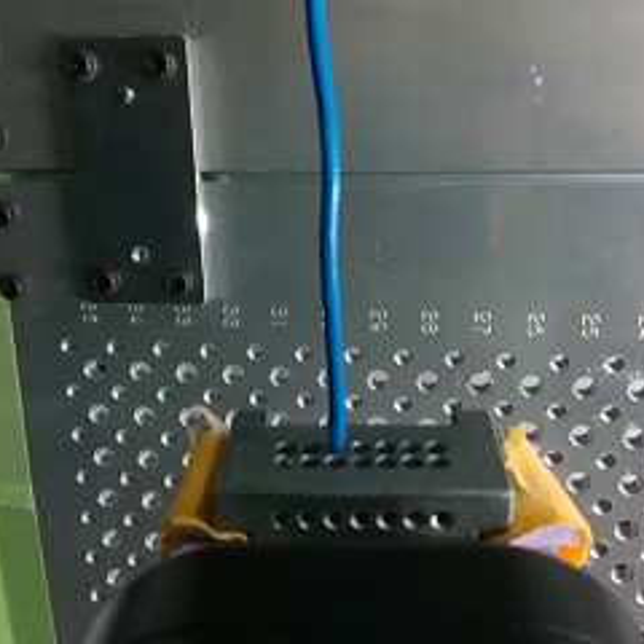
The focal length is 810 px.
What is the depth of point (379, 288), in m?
0.311
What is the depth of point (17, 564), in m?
0.375
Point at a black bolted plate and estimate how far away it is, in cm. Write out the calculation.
Position in the image: (130, 162)
Edge pixels: (124, 38), (138, 301)
Apparent size = √((138 - 124)² + (301 - 38)²) = 263 px
Actual size ≈ 9.7 cm
Distance = focal length × actual size / apparent size = 810 × 9.7 / 263 = 29.9 cm
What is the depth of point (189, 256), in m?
0.313
